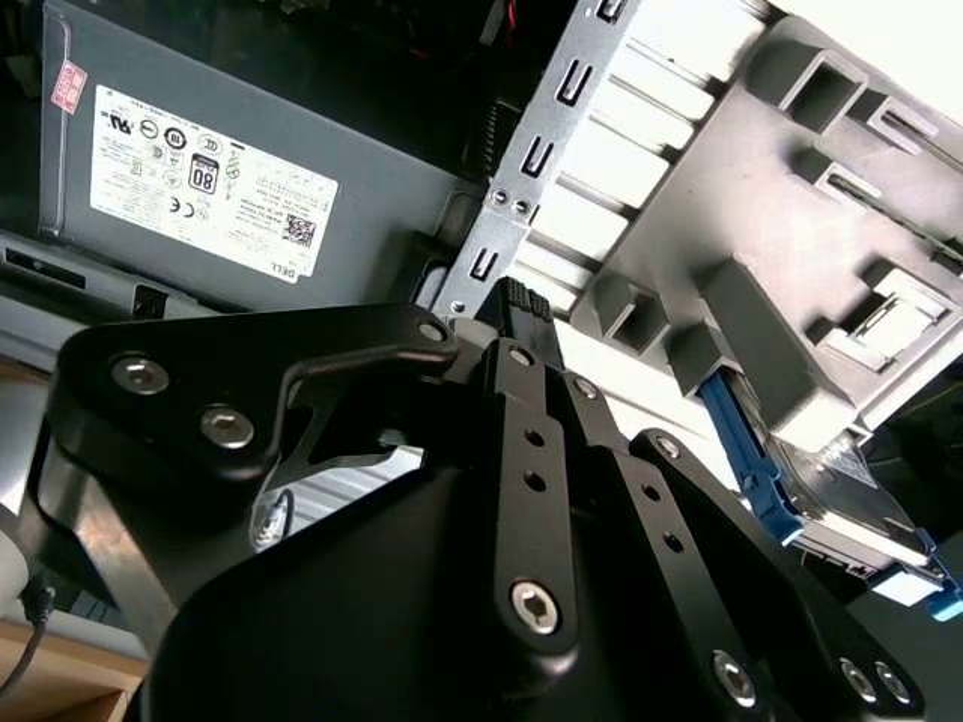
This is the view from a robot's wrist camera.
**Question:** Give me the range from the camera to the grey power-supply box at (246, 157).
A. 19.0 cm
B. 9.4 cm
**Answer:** A.

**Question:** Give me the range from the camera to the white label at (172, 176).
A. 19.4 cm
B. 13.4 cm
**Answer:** A.

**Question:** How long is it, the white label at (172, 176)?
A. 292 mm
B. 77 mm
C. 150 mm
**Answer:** B.

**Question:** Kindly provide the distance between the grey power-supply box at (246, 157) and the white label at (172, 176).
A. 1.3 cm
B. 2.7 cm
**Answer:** B.

